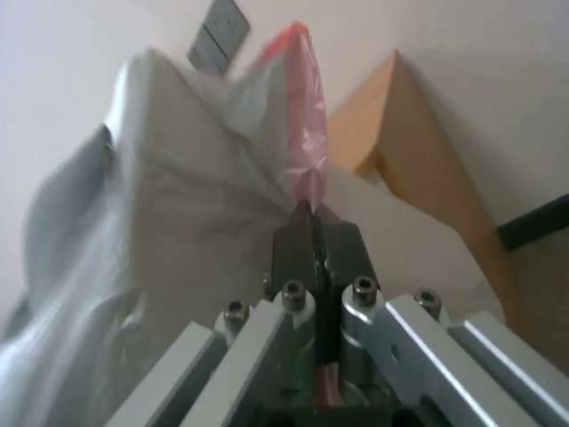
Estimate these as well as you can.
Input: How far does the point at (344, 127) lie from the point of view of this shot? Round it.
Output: 51 centimeters
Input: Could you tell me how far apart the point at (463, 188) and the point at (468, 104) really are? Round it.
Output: 13 centimeters
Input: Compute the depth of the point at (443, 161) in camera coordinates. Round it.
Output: 52 centimeters
